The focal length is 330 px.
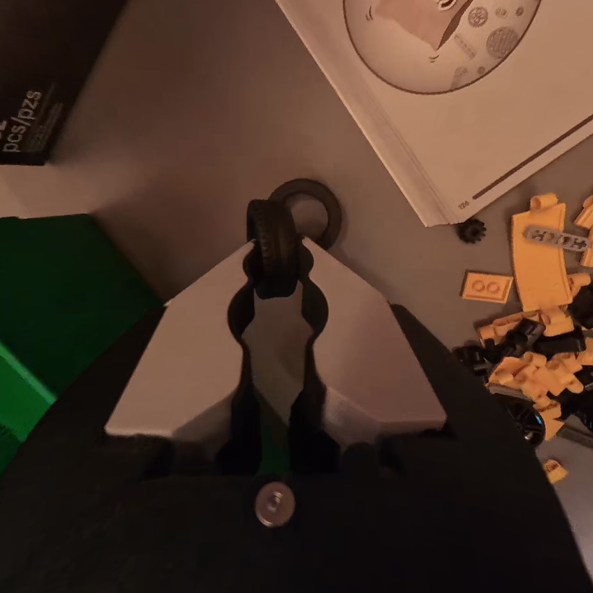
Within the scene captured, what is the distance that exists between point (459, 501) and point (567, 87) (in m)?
0.186

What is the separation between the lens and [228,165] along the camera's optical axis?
0.179 metres

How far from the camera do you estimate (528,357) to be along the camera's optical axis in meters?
0.199

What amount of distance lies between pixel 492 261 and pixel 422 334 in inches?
5.12

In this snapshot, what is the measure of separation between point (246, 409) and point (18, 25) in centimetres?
16.7

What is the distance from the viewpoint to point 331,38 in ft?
0.489

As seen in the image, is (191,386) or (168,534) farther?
(191,386)

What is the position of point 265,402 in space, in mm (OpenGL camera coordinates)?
(-23, -74, -241)

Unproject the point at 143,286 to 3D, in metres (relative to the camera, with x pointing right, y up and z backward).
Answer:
(-0.096, 0.007, -0.204)

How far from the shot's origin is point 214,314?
0.300ft

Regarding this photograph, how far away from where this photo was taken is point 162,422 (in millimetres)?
66

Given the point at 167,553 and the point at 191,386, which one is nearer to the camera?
the point at 167,553

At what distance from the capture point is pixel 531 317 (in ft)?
0.631

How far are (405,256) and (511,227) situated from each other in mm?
55

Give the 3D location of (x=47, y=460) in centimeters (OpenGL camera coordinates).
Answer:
(-4.4, -2.9, -5.9)

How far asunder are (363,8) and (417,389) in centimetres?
16.6

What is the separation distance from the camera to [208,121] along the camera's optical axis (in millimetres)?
170

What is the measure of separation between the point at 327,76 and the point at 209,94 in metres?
0.062

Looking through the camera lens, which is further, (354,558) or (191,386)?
(191,386)

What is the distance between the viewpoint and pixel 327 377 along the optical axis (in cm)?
7.6

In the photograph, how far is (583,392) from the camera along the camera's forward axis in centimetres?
20.8
